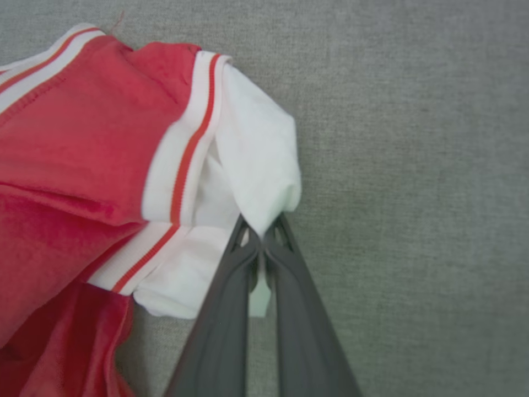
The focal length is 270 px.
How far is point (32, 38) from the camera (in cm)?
15.8
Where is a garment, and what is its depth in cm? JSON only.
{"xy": [96, 152], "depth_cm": 10.9}
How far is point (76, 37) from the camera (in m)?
0.140
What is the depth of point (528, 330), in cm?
11.0
